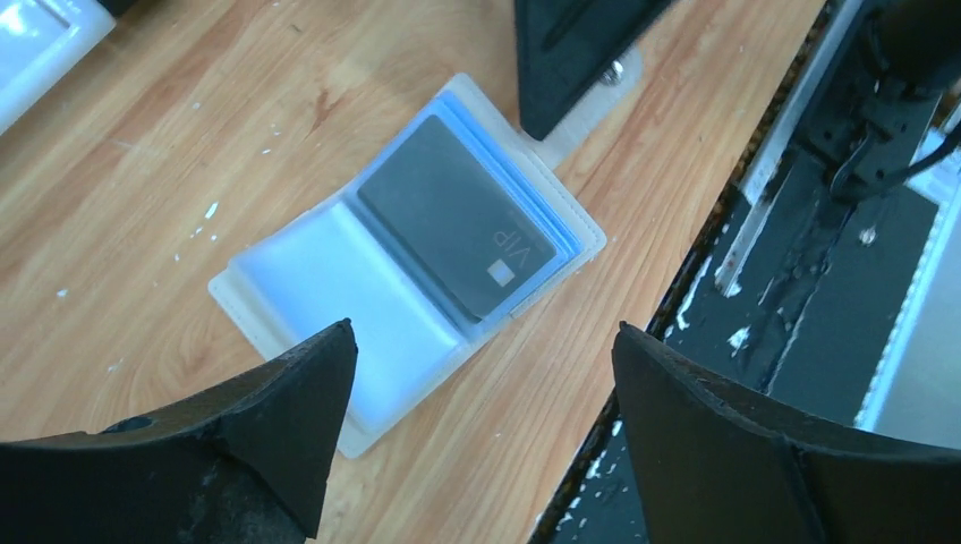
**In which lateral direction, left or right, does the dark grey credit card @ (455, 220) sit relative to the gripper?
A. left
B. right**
A

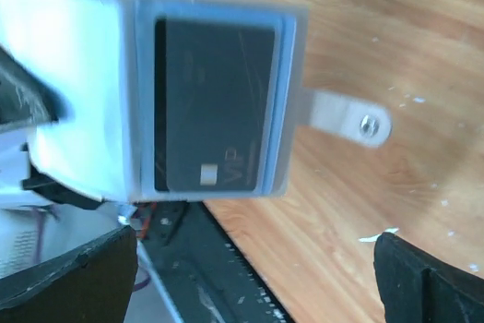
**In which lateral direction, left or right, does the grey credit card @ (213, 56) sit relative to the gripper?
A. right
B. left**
B

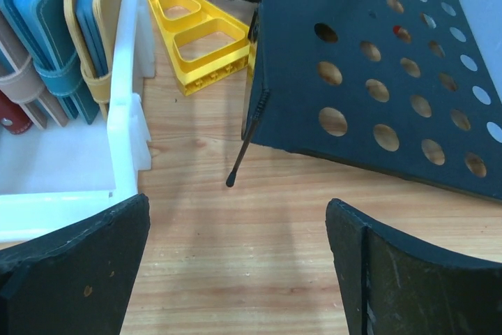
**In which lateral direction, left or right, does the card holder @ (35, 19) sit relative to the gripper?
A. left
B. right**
A

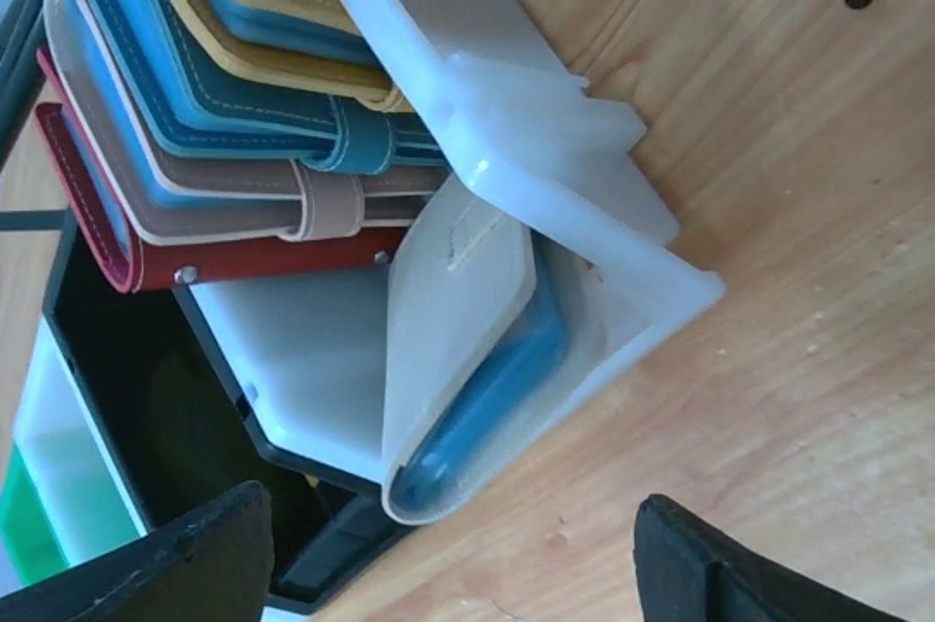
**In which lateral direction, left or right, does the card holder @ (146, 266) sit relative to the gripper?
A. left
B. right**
A

